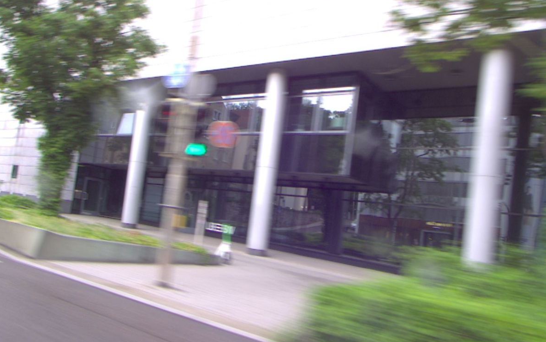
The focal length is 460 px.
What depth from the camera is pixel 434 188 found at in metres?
16.1

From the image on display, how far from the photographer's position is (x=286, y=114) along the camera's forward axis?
17459 millimetres

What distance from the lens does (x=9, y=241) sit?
8532 millimetres

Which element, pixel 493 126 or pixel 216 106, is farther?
pixel 216 106

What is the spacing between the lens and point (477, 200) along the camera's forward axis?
1207 centimetres

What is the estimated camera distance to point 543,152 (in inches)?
559

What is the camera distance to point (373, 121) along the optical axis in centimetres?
1803

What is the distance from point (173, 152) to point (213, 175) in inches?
542

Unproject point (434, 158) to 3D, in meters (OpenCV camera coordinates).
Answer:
(5.80, -0.40, 16.26)

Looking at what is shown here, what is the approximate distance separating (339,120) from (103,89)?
787 centimetres

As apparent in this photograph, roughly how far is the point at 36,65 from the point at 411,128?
495 inches

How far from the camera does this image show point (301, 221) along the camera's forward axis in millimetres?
19160

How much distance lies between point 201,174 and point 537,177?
14588 mm

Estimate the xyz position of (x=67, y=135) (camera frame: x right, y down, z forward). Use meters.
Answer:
(-6.13, -1.00, 13.79)

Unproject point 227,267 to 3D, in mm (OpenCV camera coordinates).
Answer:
(-1210, 2463, 11970)

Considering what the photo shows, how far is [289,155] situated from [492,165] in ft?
24.0

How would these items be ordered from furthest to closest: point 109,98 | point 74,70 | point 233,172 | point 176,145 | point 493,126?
point 233,172 → point 109,98 → point 74,70 → point 493,126 → point 176,145

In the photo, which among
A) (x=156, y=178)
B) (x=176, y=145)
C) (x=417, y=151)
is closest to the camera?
(x=176, y=145)

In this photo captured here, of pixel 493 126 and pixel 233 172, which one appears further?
pixel 233 172

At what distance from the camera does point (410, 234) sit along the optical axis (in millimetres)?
16192

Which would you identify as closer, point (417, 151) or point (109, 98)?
point (109, 98)

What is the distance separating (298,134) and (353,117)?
86.5 inches

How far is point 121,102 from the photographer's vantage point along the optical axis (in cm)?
1518
